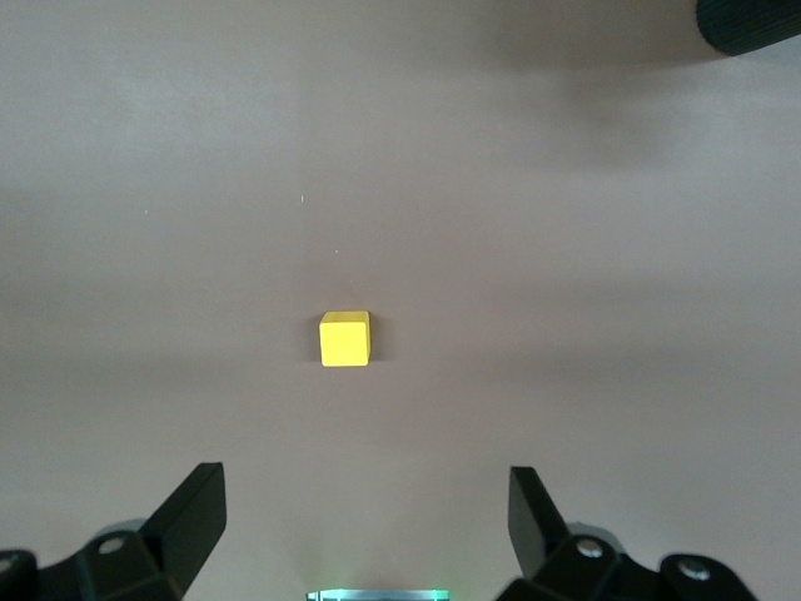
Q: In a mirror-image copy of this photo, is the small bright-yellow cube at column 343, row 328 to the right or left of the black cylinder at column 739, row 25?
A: Right
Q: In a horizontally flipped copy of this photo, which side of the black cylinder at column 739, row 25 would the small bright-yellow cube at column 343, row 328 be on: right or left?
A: Right
